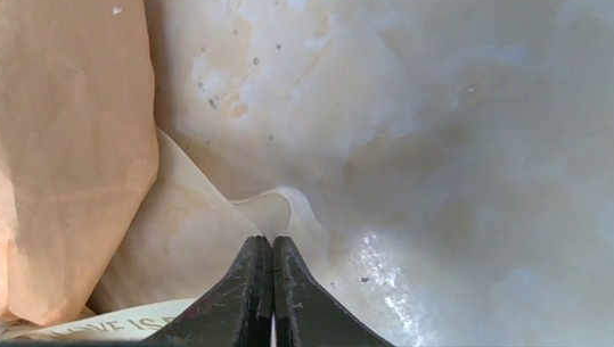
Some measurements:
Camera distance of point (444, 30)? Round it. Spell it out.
Five inches
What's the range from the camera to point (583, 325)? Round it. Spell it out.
Five inches
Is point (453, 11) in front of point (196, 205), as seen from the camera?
Yes
